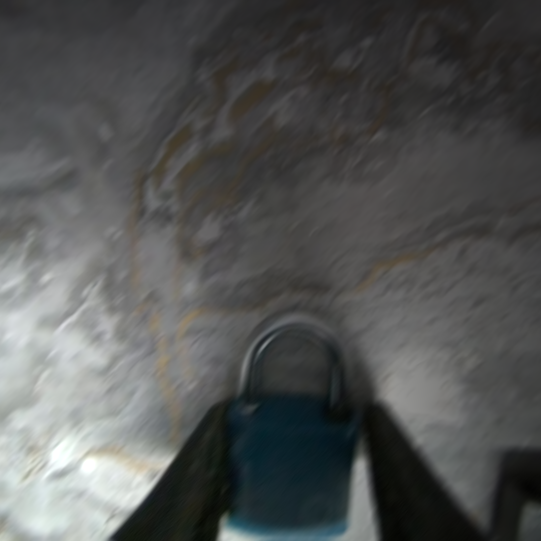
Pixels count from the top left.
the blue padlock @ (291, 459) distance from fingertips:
0.5 inches
